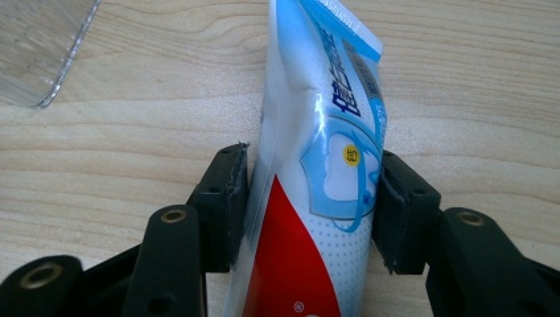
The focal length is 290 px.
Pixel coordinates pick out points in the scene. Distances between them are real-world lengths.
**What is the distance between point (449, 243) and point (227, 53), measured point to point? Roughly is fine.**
11 centimeters

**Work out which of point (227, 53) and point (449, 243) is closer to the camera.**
point (449, 243)

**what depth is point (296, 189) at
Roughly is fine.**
7 centimeters

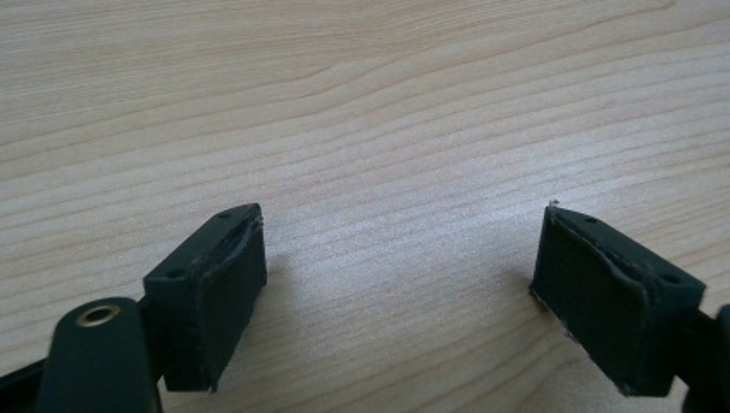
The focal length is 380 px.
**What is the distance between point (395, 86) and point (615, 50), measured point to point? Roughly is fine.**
9 centimeters

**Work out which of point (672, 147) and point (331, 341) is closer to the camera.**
point (331, 341)

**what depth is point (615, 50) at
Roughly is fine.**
15 centimeters

